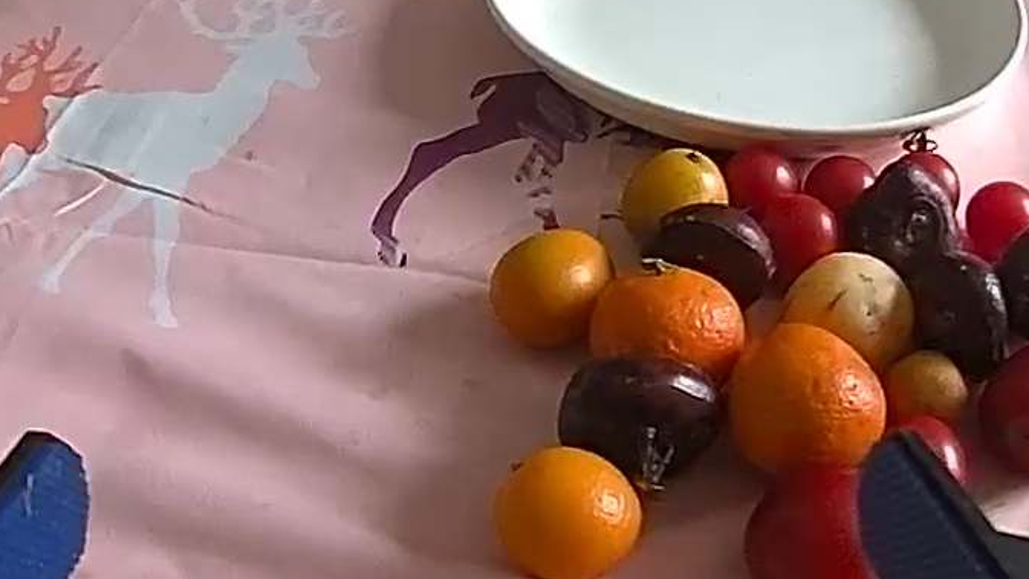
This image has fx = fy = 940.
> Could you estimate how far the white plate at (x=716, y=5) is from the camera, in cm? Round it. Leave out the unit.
45
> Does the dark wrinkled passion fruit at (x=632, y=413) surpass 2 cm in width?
Yes
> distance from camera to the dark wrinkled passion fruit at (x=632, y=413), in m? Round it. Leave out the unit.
0.24
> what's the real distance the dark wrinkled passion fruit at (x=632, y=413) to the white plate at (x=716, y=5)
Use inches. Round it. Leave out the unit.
11
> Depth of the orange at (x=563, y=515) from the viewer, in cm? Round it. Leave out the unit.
22
